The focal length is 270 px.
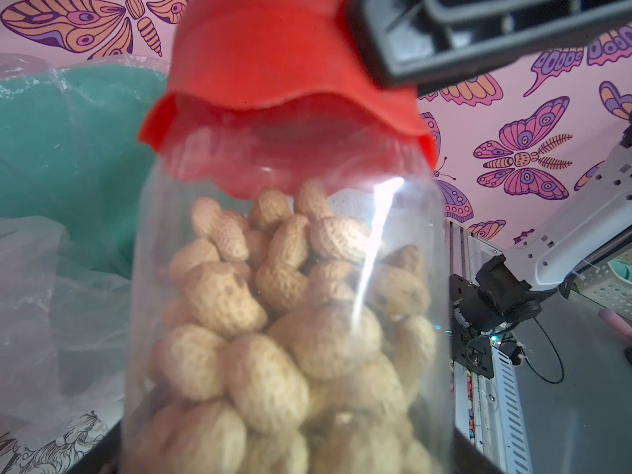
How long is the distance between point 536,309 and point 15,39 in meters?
0.827

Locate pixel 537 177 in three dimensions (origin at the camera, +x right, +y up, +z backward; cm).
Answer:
(49.2, 12.6, -66.2)

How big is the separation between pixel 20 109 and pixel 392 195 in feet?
0.895

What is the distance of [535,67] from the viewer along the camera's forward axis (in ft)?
1.796

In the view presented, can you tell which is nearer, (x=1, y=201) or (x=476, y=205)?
(x=1, y=201)

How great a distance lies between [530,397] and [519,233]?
1.303ft

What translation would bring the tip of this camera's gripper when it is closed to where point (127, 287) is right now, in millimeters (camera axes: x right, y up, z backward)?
(-70, 28, -11)

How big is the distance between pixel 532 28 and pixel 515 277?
19.03 inches

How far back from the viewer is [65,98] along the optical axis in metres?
0.197

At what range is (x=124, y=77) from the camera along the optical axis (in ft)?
0.762

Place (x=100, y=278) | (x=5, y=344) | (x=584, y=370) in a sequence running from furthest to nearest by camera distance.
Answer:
(x=584, y=370)
(x=100, y=278)
(x=5, y=344)

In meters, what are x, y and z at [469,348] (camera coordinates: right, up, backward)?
(0.263, -0.182, -0.502)

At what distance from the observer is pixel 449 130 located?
0.647m

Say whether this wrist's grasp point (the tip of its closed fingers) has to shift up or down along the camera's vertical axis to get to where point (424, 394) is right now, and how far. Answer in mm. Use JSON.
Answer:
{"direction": "up", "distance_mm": 17}

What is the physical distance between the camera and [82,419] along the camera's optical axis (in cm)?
25.5

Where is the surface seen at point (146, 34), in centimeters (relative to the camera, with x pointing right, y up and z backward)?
(-32.9, 36.9, -47.4)

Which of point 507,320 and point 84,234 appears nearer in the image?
point 84,234

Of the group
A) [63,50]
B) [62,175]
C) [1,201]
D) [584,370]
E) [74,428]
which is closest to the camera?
[1,201]

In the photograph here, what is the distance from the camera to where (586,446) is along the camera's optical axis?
1.542 ft

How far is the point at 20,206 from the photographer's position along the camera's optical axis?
0.624 feet

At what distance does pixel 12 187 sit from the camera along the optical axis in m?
0.180

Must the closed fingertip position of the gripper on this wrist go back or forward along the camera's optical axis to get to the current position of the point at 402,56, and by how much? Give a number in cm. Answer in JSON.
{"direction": "back", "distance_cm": 4.8}

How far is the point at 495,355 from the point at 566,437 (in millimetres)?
125

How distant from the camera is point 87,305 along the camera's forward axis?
0.094 metres

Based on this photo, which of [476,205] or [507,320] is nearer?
[507,320]

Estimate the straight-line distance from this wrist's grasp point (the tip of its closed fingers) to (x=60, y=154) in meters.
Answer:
0.273

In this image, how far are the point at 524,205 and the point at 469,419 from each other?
1.665 ft
